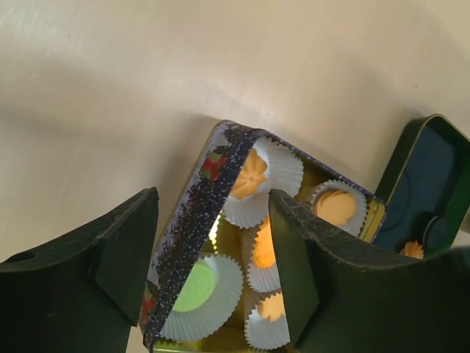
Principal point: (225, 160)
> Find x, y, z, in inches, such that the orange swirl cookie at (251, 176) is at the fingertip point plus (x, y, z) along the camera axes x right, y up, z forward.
(1.0, 0.1, 3.9)
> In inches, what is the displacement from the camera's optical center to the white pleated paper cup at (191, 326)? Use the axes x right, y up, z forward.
(-1.0, -5.0, 9.7)
